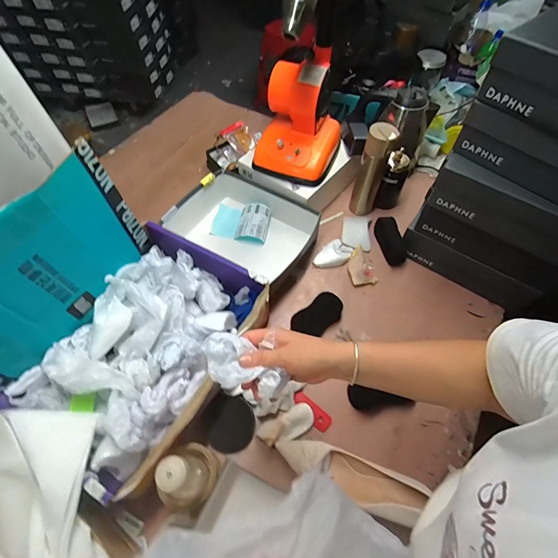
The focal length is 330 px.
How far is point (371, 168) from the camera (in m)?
0.80
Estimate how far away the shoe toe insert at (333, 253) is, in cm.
82.7
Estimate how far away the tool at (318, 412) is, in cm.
63.2
